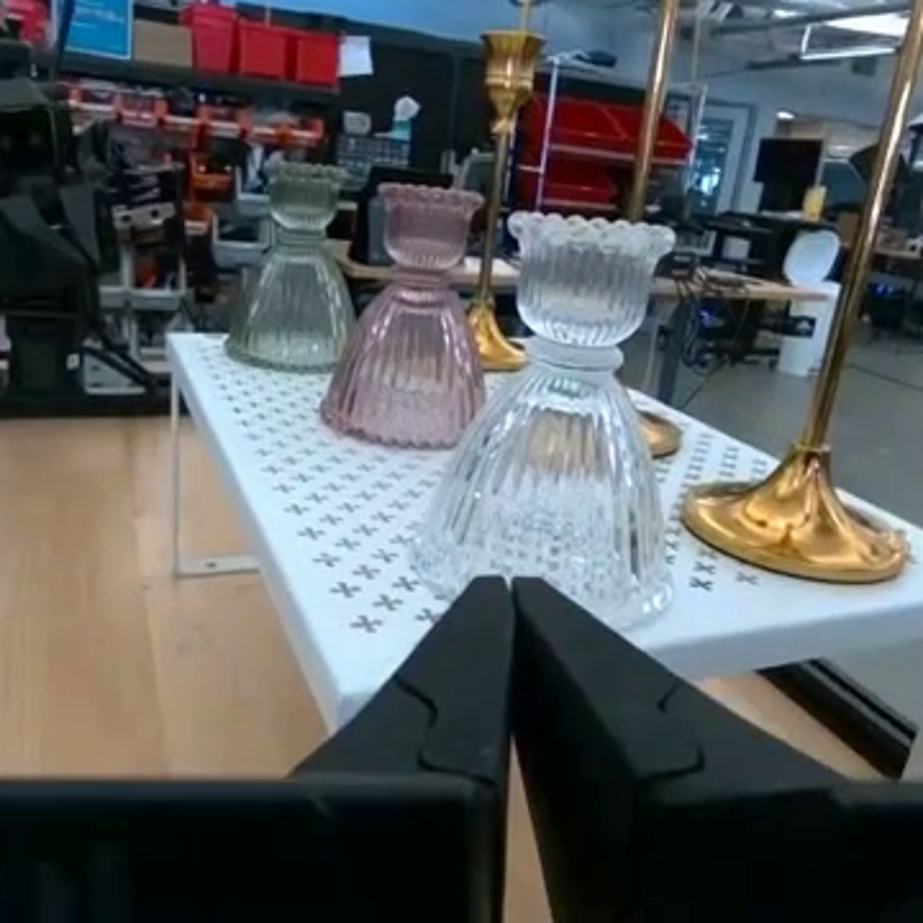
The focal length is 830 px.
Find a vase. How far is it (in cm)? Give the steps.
Location: (408, 385)
Endpoints: (391, 444), (458, 191)
Size in pixels = √((458 − 391)² + (444 − 191)²) = 262 px
True size ≈ 9.8 cm
Depth = focal length × true size / size in pixels = 830 × 9.8 / 262 = 31.0 cm
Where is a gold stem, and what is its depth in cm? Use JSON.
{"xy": [870, 219], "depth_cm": 23.2}
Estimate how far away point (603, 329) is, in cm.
20.2
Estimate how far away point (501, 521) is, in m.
0.209
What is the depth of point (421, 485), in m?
0.276
